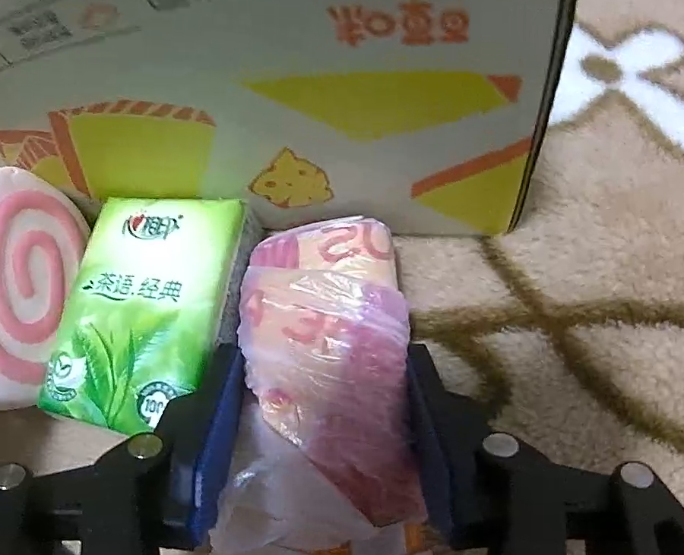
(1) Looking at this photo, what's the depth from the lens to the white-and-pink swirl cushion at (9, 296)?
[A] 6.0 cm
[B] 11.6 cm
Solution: [B]
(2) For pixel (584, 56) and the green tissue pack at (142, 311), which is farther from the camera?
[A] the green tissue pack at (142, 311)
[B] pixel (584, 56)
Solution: [B]
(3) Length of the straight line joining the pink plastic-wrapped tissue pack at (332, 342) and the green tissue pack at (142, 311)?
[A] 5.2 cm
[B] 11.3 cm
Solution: [A]
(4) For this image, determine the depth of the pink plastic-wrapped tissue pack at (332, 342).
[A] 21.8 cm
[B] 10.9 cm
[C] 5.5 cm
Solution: [B]
